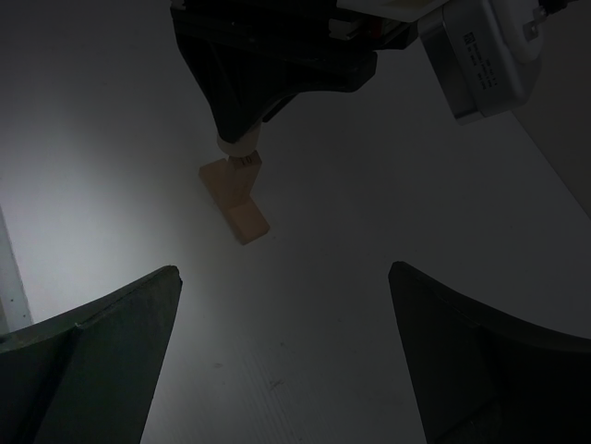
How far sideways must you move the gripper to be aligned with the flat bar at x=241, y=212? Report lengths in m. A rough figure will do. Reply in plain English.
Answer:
Just about 0.05 m left.
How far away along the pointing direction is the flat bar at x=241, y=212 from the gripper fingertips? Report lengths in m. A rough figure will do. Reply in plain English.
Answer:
Estimated 0.16 m.
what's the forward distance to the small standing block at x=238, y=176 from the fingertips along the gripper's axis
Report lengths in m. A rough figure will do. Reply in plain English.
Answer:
The small standing block at x=238, y=176 is 0.14 m ahead.
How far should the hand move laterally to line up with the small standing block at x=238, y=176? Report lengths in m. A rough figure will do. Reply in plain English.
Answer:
Around 0.04 m left.
